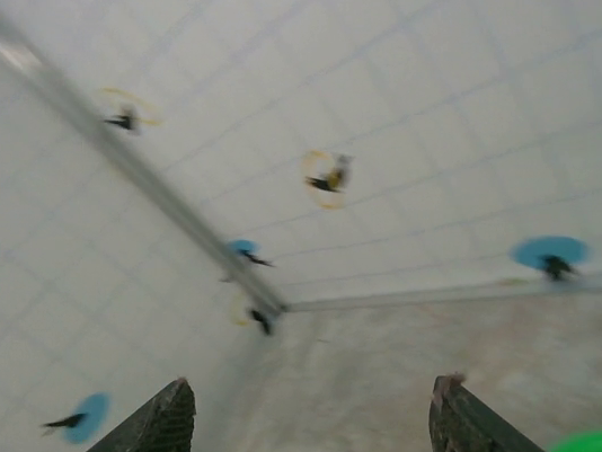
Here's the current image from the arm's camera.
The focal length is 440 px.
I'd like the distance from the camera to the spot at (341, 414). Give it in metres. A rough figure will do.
0.62 m

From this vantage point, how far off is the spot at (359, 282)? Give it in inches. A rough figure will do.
31 in

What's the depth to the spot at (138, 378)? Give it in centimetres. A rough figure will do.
76 cm

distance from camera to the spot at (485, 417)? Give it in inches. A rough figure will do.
3 in

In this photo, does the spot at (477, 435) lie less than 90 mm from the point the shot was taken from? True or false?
true

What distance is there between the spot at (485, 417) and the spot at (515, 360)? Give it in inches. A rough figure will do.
20 in

